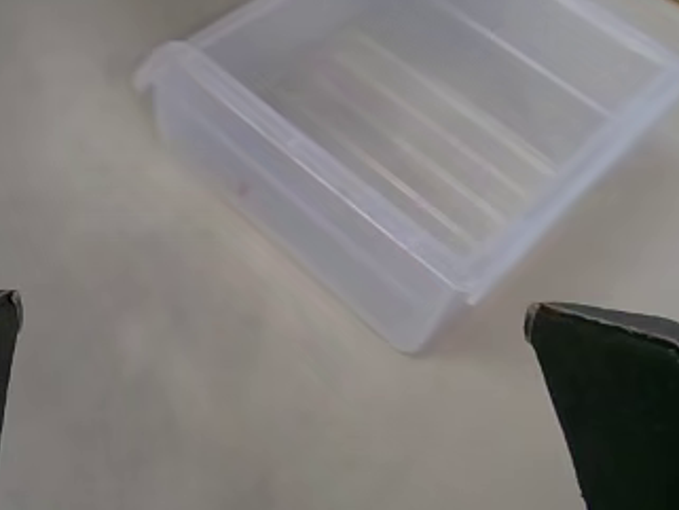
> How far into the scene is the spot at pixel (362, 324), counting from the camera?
About 216 millimeters.
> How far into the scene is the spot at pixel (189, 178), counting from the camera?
About 231 millimeters.
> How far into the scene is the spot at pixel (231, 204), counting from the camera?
About 228 millimeters.
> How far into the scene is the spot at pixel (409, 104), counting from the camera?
About 260 millimeters.
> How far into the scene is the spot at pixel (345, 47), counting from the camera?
About 270 millimeters.
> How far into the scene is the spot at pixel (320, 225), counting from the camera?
About 218 millimeters.
